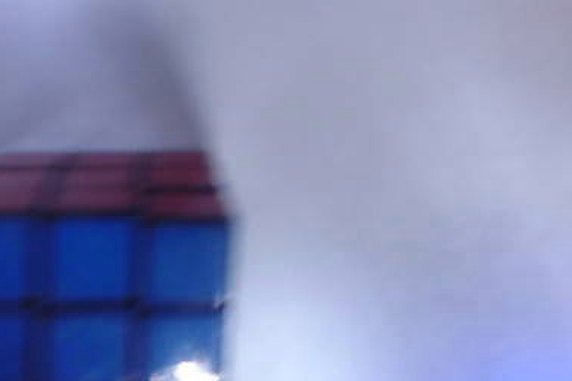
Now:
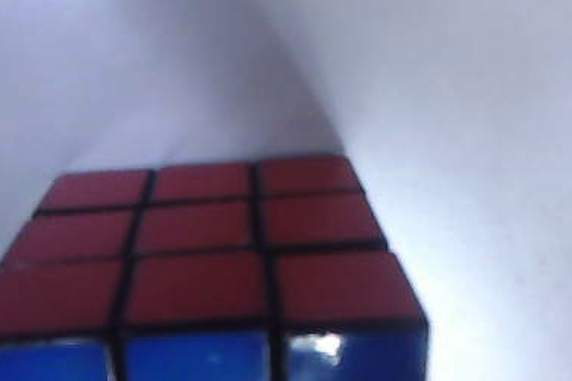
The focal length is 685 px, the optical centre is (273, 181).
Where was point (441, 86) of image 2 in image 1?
[331, 111]
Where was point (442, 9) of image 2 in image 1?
[335, 60]
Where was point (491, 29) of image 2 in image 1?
[366, 77]
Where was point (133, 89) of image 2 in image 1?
[122, 88]
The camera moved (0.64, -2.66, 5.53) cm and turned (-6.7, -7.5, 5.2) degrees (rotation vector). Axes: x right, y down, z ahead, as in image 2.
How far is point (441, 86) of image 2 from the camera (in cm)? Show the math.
In image 1: (331, 111)
Lens distortion: small
Corrected for the turn = (331, 111) rotated by (6.7, 7.5, -5.2) degrees = (414, 17)
Disparity in y = 17 - 86 = -69 px
Pixels from centre = 17 - 181 = -164 px
Depth = (focal length * move down - pixels from centre * move ahead) / disparity = (685 * (-2.66) - (-164) * 5.53) / (-69) = (-1822.1 - (-906.92)) / (-69) = -915.18 / (-69) = 13.3 cm
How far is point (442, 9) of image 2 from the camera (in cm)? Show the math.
In image 1: (335, 60)
Lens distortion: small
Corrected for the turn = (335, 60) rotated by (6.7, 7.5, -5.2) degrees = (415, -38)
Disparity in y = -38 - 9 = -47 px
Pixels from centre = -38 - 181 = -219 px
Depth = (focal length * move down - pixels from centre * move ahead) / disparity = (685 * (-2.66) - (-219) * 5.53) / (-47) = (-1822.1 - (-1211.07)) / (-47) = -611.03 / (-47) = 13.0 cm
